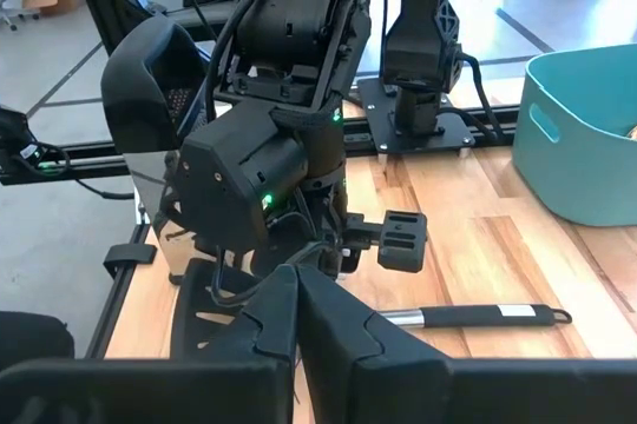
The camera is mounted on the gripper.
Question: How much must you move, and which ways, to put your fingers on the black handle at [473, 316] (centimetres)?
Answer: 17.2 centimeters to the right, 14.4 centimeters down and 18.2 centimeters forward in the gripper frame.

